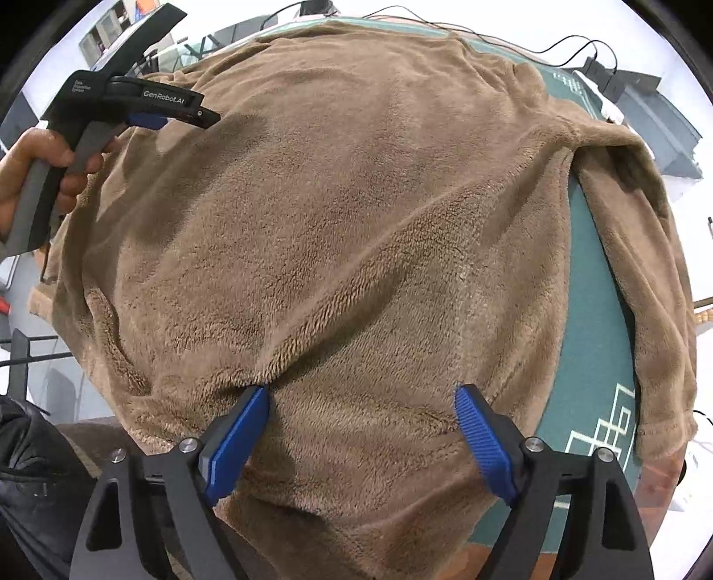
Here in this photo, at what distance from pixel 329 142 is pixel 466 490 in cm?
19.4

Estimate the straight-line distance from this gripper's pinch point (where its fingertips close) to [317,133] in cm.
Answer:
15.7

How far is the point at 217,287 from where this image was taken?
115 mm

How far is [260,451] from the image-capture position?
0.312 ft

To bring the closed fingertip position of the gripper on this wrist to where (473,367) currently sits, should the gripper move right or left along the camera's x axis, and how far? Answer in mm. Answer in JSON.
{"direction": "right", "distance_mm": 45}

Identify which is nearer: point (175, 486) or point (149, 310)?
point (175, 486)

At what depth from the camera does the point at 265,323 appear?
11.0 cm

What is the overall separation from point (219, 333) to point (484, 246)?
4.98 inches

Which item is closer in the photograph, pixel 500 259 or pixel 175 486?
pixel 175 486

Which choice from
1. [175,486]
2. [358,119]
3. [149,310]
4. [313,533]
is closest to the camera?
[175,486]

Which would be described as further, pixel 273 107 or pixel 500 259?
pixel 273 107

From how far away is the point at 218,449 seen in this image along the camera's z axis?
66 mm

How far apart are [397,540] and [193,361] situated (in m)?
0.114

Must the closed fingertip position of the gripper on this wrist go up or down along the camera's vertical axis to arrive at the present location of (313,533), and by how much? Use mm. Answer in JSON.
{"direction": "down", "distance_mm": 53}

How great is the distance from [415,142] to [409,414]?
15.2 cm

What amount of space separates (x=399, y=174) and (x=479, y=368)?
10.7 centimetres

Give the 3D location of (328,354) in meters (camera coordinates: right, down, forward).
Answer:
(-0.013, 0.016, 0.108)

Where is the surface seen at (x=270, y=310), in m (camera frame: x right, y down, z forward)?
(-0.038, -0.002, 0.112)

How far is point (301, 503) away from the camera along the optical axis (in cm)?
8.8

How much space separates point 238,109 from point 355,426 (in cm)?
24.1

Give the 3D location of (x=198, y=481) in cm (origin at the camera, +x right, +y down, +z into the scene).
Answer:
(-4.4, 4.6, 5.5)

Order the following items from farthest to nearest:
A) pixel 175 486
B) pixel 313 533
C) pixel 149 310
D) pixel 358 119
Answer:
pixel 358 119, pixel 149 310, pixel 313 533, pixel 175 486

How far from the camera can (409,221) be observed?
0.117m

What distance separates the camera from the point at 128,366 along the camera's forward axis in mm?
102

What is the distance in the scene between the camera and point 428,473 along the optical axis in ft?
0.304

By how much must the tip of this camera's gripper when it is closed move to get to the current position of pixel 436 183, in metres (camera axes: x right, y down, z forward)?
(0.039, -0.107, 0.003)

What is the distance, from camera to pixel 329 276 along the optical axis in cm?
11.4
